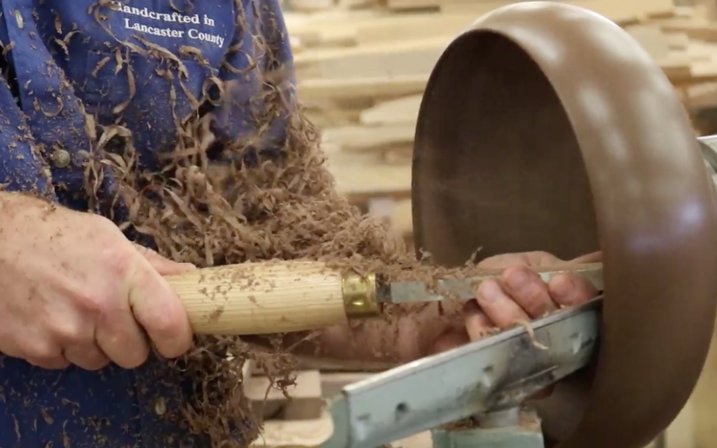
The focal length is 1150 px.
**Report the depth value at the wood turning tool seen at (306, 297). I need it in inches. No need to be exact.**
27 in

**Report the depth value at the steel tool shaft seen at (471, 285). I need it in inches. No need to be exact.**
27 in

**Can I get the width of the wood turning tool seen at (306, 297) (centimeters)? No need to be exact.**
4 cm

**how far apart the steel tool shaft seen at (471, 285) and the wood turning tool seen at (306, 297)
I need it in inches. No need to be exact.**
4 in

